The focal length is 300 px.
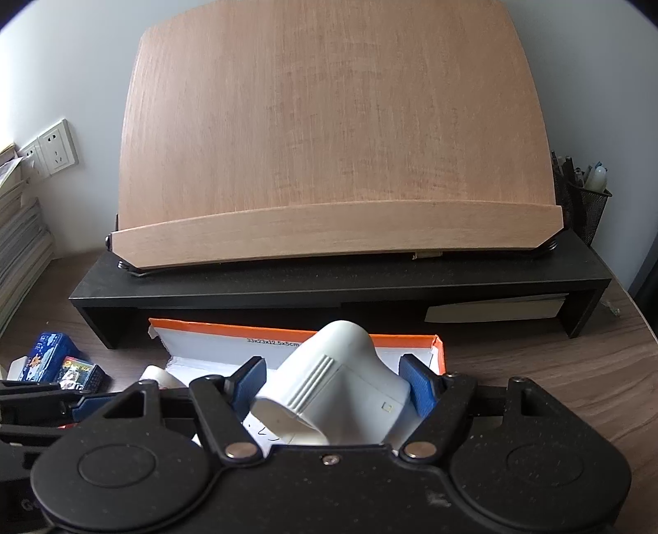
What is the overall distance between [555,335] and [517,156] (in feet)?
0.551

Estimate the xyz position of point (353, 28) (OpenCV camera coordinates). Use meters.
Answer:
(0.020, -0.221, 0.190)

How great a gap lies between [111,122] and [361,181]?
1.234 feet

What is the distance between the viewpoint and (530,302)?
0.232 meters

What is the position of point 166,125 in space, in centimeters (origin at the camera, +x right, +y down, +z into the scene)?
(-14.4, -14.3, 21.5)

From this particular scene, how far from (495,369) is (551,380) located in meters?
0.056

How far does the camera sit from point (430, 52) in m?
0.189

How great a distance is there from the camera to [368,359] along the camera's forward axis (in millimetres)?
115

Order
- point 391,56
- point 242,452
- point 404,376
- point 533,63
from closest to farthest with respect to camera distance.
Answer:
1. point 242,452
2. point 404,376
3. point 391,56
4. point 533,63

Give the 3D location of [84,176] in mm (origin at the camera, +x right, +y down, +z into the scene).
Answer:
(-396, -179, 352)

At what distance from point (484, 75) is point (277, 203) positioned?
0.207 meters

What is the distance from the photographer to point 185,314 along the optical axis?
9.14 inches

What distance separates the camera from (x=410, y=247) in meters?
0.201

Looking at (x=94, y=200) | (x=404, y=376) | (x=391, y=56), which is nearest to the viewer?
(x=404, y=376)

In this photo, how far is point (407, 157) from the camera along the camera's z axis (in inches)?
8.13

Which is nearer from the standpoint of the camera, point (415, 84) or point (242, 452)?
point (242, 452)

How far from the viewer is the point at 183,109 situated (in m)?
0.212

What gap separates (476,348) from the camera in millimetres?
236

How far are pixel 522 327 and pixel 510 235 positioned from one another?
102mm

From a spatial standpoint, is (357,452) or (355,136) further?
(355,136)

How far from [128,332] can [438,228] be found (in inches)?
12.53

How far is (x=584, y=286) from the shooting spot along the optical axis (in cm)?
18.2

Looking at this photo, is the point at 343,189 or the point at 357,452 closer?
the point at 357,452
